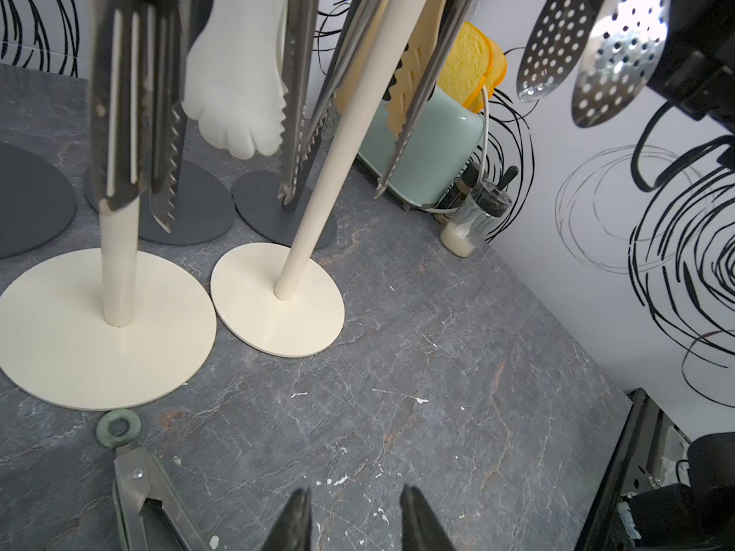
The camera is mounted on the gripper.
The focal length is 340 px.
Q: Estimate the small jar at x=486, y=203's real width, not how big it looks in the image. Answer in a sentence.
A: The small jar at x=486, y=203 measures 6.2 centimeters across.
